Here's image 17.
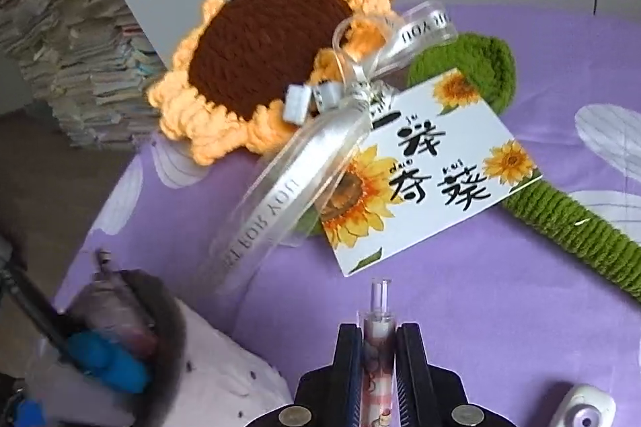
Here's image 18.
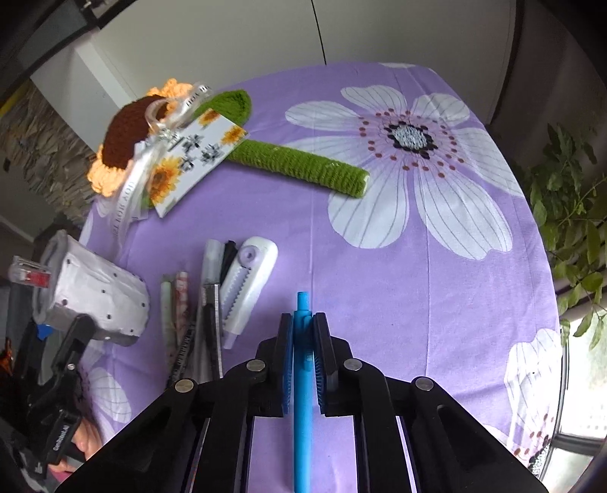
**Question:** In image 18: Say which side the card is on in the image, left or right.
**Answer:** left

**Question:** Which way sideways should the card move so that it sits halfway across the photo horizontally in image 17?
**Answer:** left

